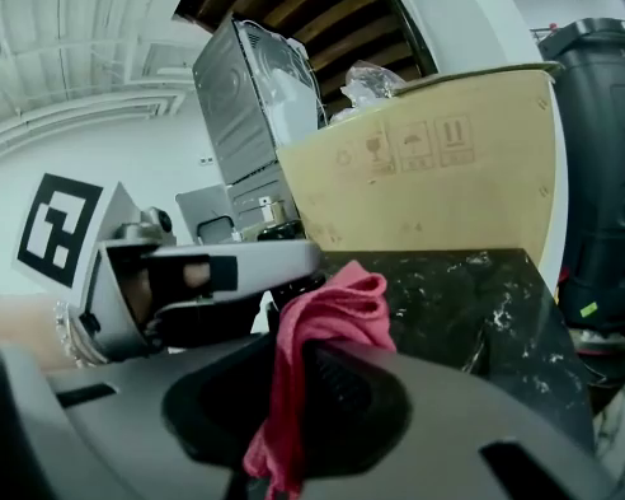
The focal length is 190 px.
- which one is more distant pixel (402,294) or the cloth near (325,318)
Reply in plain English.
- The farther one is pixel (402,294).
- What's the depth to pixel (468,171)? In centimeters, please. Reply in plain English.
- 22.9 centimetres, roughly.
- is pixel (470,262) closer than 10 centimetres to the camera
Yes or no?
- no
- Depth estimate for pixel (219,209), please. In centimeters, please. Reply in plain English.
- Estimated at 222.2 centimetres.
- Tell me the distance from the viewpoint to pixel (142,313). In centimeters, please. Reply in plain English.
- That's 7.6 centimetres.
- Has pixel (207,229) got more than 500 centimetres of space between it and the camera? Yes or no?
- no
